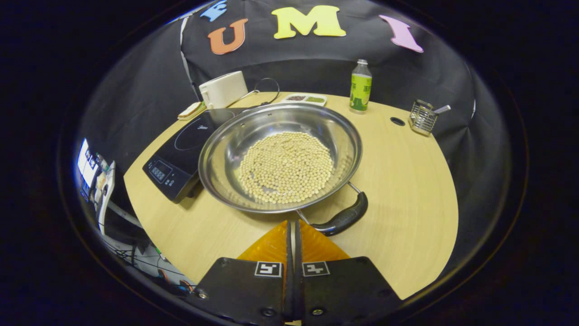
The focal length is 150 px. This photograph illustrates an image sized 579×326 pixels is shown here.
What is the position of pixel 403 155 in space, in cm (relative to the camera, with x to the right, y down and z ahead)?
(27.2, -3.0, 27.2)

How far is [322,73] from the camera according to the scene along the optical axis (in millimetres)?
547

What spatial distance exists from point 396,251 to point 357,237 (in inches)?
3.20

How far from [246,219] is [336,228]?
147 millimetres

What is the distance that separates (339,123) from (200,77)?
1064mm

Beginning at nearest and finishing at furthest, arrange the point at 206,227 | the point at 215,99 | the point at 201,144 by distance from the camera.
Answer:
the point at 206,227 → the point at 201,144 → the point at 215,99

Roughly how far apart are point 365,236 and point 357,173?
0.446ft

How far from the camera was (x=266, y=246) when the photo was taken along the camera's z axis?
0.096 meters

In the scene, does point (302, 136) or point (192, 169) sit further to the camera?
point (302, 136)

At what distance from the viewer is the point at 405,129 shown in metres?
0.344

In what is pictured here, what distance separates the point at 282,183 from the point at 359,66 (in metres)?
0.432

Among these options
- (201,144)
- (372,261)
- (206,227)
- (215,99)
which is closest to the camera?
(372,261)

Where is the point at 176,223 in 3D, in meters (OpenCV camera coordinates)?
(-0.234, 0.132, 0.206)

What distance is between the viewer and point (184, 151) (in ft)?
0.917

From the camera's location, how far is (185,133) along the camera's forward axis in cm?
34.2

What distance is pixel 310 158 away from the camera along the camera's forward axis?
27.4 centimetres

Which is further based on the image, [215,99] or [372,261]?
[215,99]

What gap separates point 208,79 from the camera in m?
0.703

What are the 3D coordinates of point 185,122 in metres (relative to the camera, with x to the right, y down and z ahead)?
(-0.497, -0.233, 0.522)

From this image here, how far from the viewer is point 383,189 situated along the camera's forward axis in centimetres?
22.5

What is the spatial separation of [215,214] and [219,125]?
261 mm

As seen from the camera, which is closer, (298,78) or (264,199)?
(264,199)

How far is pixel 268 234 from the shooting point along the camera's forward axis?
0.378ft
